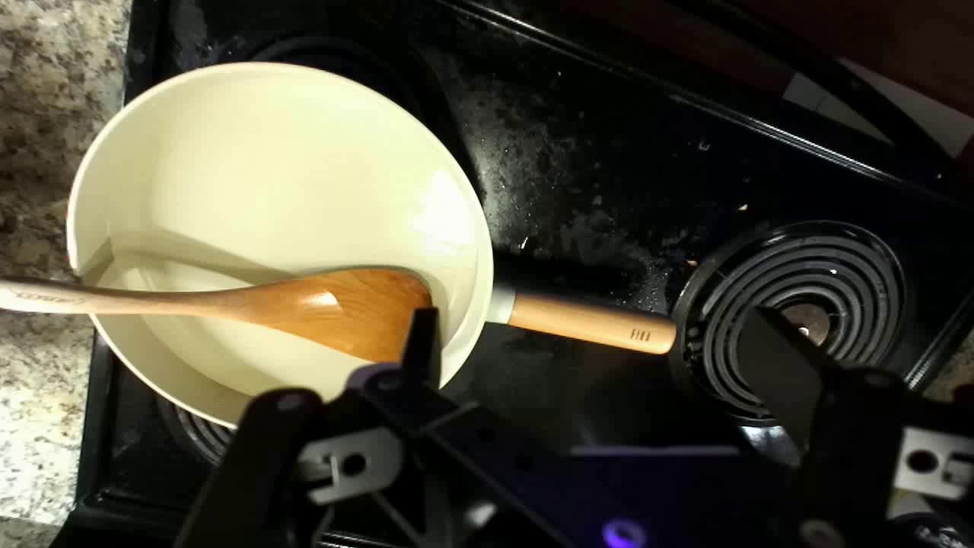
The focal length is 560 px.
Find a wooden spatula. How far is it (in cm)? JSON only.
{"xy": [346, 309], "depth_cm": 44.4}
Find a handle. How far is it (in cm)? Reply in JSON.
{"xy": [641, 332], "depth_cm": 44.6}
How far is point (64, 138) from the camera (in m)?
0.459
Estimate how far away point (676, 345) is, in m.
0.517
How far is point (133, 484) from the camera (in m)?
0.538
